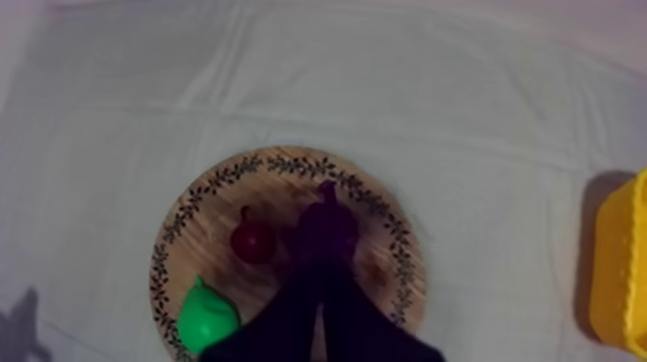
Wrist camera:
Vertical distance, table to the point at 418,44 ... 0.00 m
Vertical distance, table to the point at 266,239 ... 0.03 m
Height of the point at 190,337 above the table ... 0.05 m
